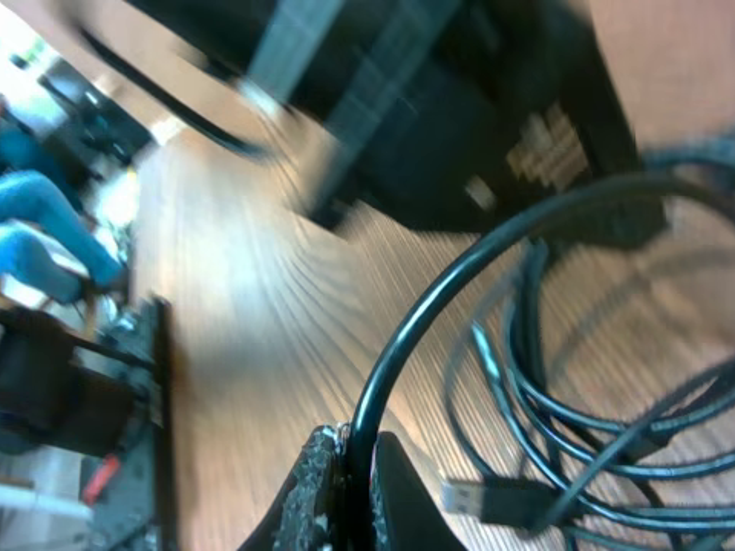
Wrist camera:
which is nearer, the spot at (303,430) or the spot at (11,126)
(a) the spot at (303,430)
(b) the spot at (11,126)
=> a
Along the viewing direction, how far away is the spot at (642,225) in inches? A rough figure will do.
=> 6 inches
How far off is the spot at (140,175) from whoever took this picture?
(a) 32 inches
(b) 68 inches
(c) 146 inches
=> a
The spot at (261,173) and the spot at (510,71): distance?
(a) 28 inches
(b) 20 inches
(c) 40 inches
(d) 14 inches
=> b
Distance, the spot at (642,225) to the spot at (303,430)?
(a) 5 inches
(b) 11 inches
(c) 1 inch
(d) 2 inches
=> b
